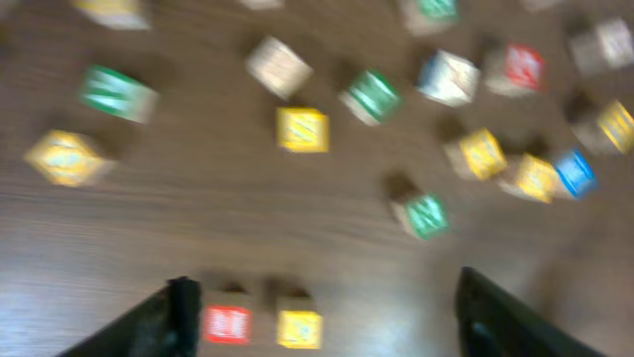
Measure how much further back point (519, 261) is relative to point (414, 207). Use a full sentence.
The additional distance from the camera to point (519, 261), beyond point (414, 207), is 5.1 cm.

How much is the distance from point (290, 67) to point (329, 55)? Use a full sentence.
The 3D distance between point (290, 67) and point (329, 55) comes to 5.3 cm.

If I'm looking through this camera, how far away is point (153, 16)? Use a full sentence.
Looking through the camera, point (153, 16) is about 26.7 cm away.

is point (290, 67) closer than 40 cm to the camera
Yes

Determine the distance from point (283, 334) to point (153, 16). Use a full sentence.
Measured in 3D, the distance from point (283, 334) to point (153, 16) is 28.9 cm.

